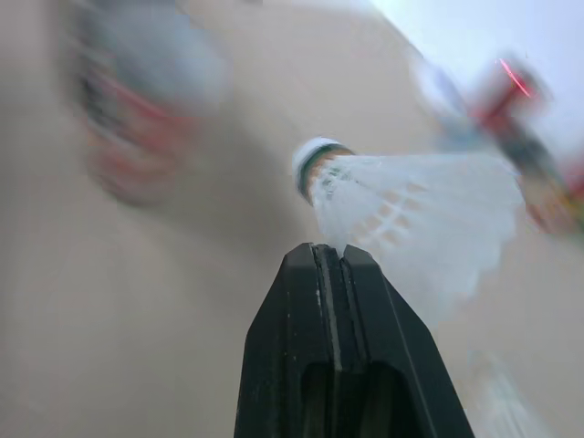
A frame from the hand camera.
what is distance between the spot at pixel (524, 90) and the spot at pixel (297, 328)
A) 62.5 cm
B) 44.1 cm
A) 62.5 cm
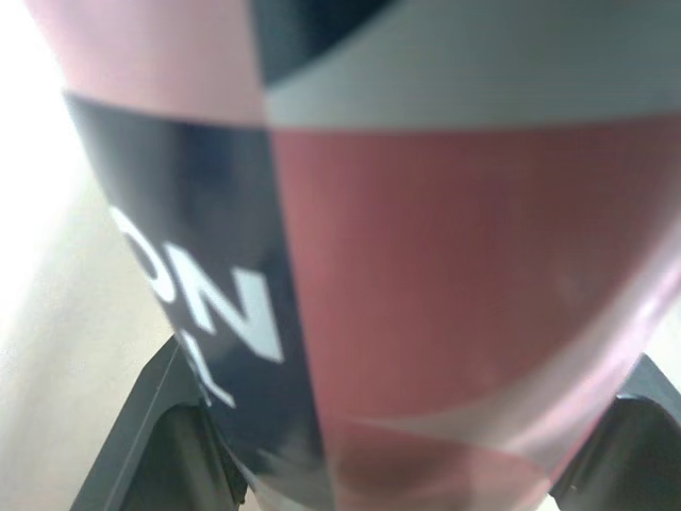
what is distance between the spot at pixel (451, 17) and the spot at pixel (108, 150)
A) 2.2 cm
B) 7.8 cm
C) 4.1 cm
C) 4.1 cm
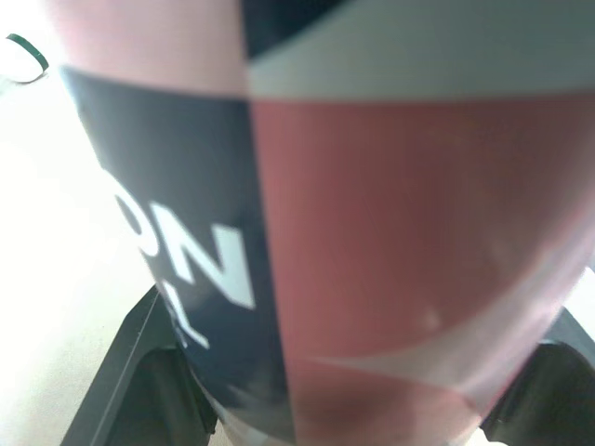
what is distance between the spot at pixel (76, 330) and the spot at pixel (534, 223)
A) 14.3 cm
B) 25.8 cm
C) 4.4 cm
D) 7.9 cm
A) 14.3 cm
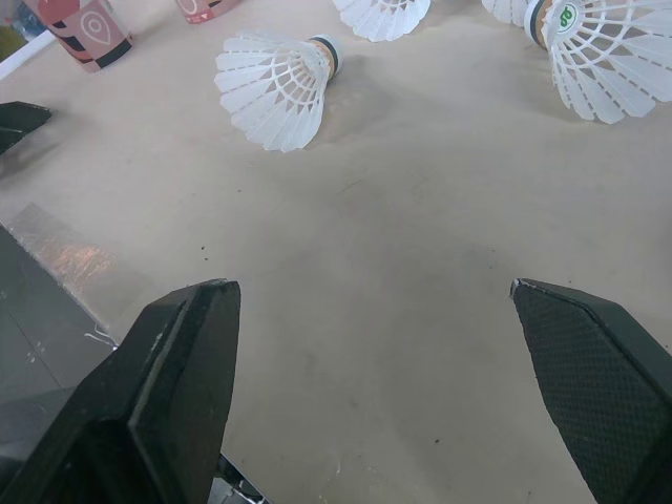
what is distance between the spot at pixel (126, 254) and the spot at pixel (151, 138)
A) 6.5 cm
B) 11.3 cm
B) 11.3 cm
